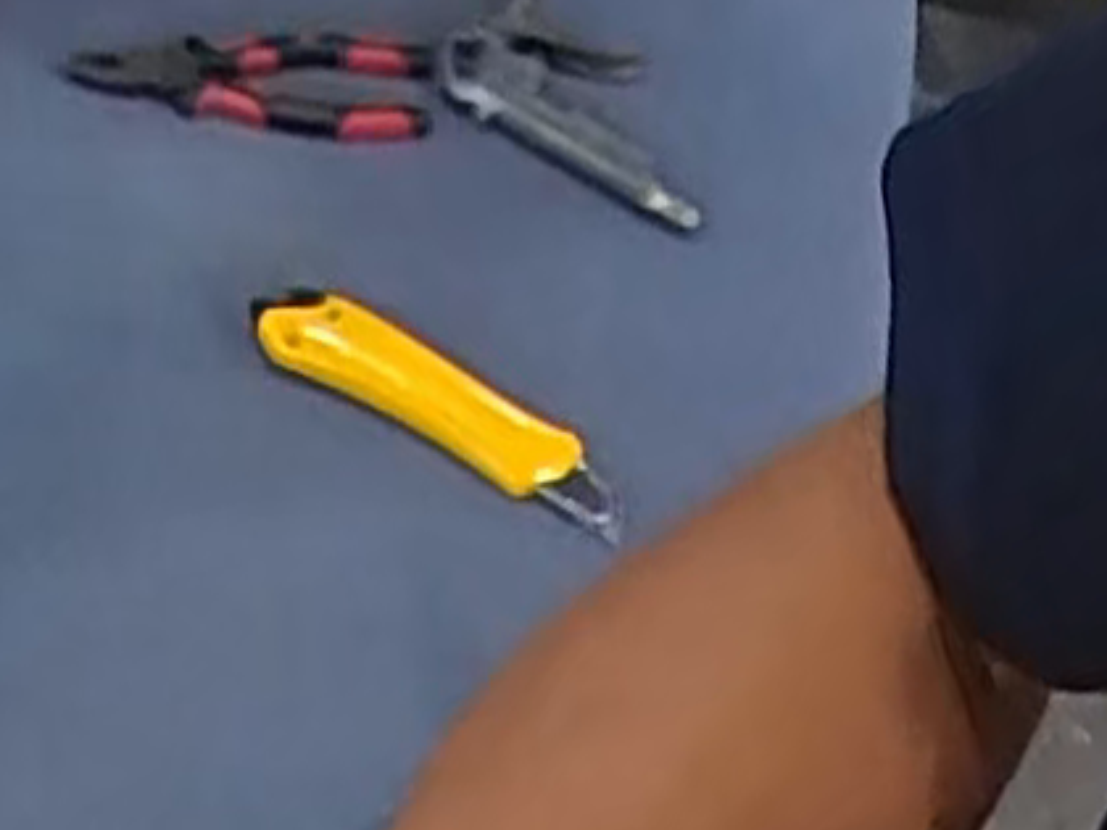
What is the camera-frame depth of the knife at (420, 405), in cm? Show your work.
Edge pixels: (250, 305), (617, 507)
Actual span parallel to the image plane ≈ 16.0 cm
Span in the image = √((617 - 250)² + (507 - 305)²) = 419 px
Focal length ≈ 1970 px
Depth = focal length · actual span / span in the image = 1970 · 16.0 / 419 = 75.2 cm
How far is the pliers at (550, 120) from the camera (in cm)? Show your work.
Edge pixels: (433, 64), (702, 215)
Actual span parallel to the image plane ≈ 12.9 cm
Span in the image = √((702 - 433)² + (215 - 64)²) = 308 px
Depth = focal length · actual span / span in the image = 1970 · 12.9 / 308 = 82.5 cm
